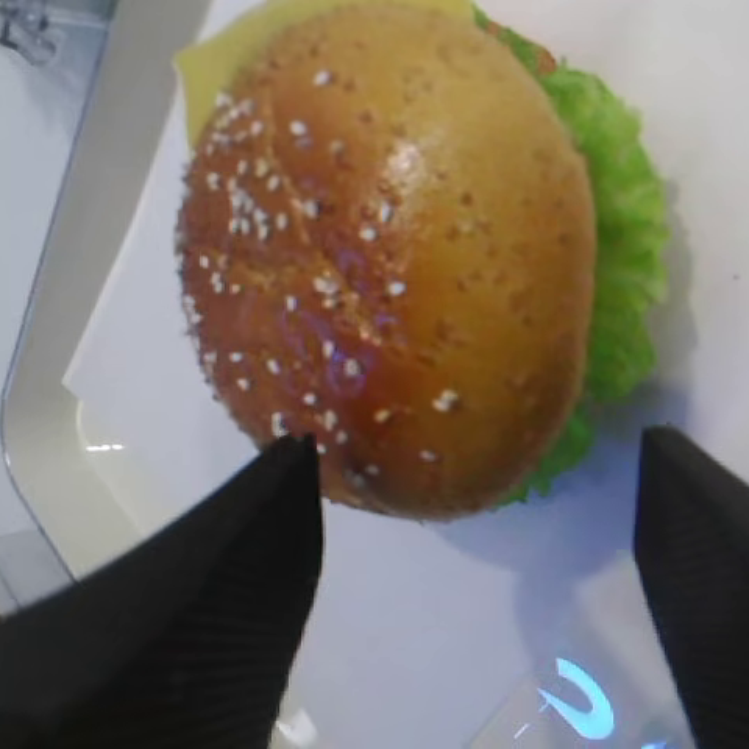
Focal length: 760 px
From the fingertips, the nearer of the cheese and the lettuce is the lettuce.
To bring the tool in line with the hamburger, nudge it left.
